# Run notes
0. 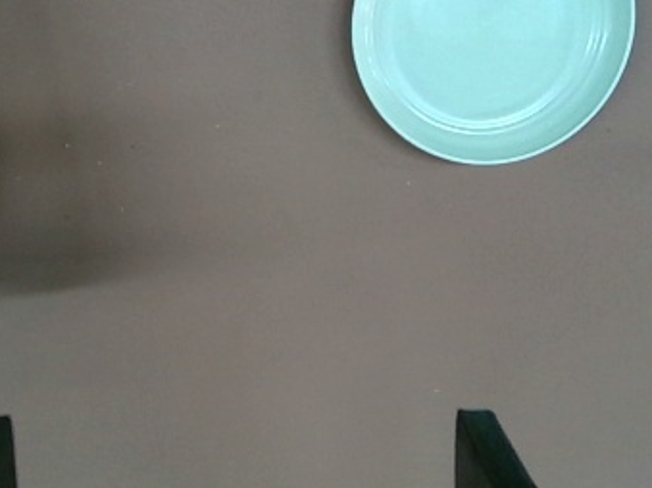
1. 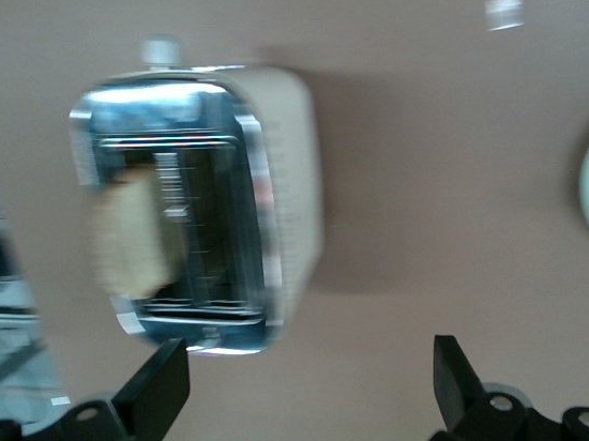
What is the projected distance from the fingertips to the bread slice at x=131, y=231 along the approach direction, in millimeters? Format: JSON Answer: {"value_mm": 156}
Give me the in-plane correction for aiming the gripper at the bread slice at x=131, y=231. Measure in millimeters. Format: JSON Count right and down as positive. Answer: {"right_mm": -151, "down_mm": -16}
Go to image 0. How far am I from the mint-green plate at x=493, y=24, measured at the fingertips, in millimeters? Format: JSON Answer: {"value_mm": 433}
